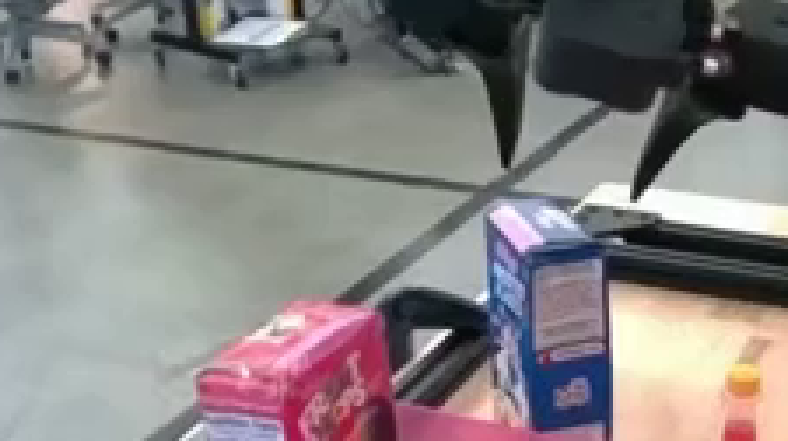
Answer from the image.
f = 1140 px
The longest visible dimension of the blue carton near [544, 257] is 11.1 centimetres.
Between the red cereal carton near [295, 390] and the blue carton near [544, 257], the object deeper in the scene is the blue carton.
